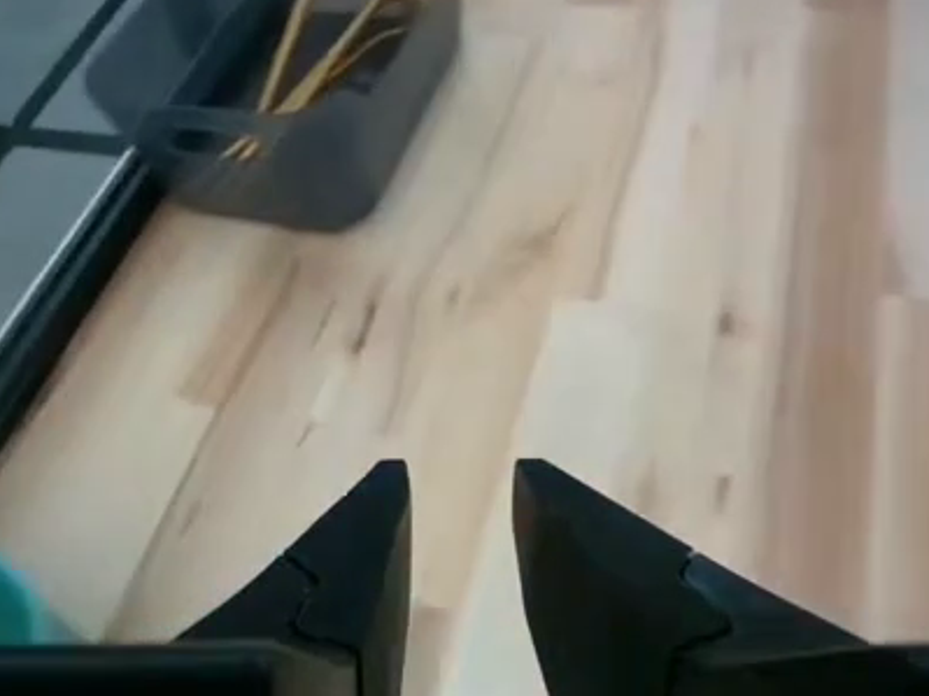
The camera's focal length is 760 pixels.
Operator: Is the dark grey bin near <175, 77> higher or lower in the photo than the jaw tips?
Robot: higher
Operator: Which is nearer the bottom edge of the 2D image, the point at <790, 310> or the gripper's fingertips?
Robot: the gripper's fingertips
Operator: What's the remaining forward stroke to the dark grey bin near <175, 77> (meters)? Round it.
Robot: 0.35 m
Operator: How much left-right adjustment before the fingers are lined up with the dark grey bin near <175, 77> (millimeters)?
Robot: left 132 mm
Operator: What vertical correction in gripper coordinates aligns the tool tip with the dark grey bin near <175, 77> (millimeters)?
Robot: up 62 mm
